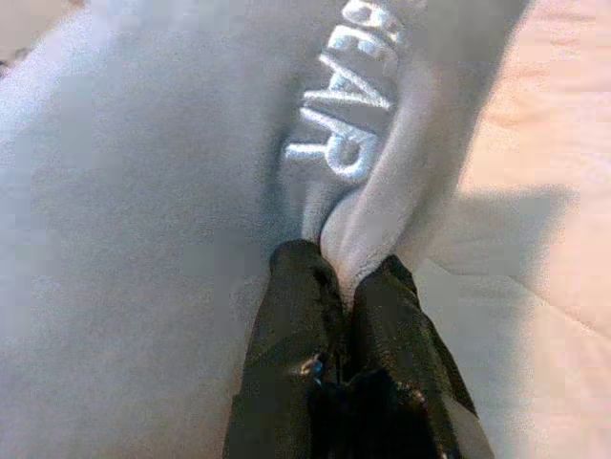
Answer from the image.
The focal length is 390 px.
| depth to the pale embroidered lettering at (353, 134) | 96 mm |
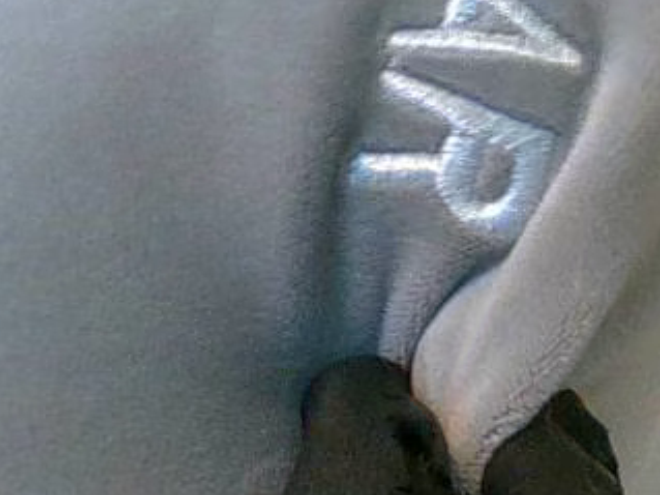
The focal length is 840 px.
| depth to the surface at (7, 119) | 96 mm |
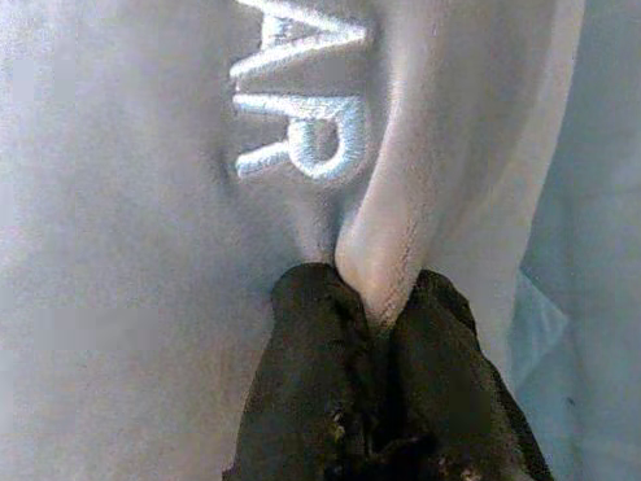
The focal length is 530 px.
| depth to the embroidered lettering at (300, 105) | 88 mm |
